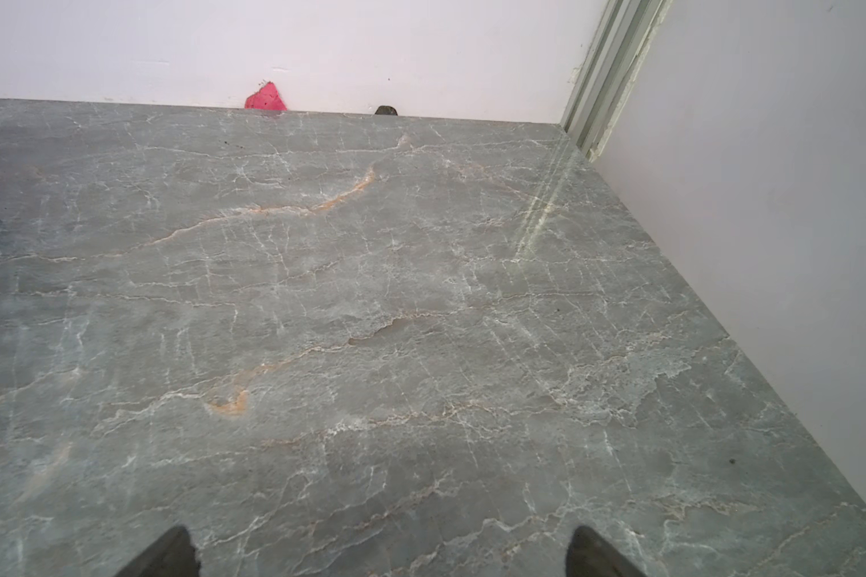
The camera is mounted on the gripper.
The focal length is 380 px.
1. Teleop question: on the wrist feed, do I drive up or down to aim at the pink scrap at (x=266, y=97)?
up
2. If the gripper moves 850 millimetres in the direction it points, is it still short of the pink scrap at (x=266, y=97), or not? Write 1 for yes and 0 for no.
0
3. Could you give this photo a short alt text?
Grey stone-look surface beside pale walls
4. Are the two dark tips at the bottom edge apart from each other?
Yes, there's a gap between them.
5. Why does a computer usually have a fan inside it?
A fan moves air over hot parts to keep them from overheating.
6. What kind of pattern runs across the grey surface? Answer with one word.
Veined
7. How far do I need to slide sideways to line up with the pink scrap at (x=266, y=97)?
108 millimetres left
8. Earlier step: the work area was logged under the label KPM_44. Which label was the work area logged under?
KPM_44
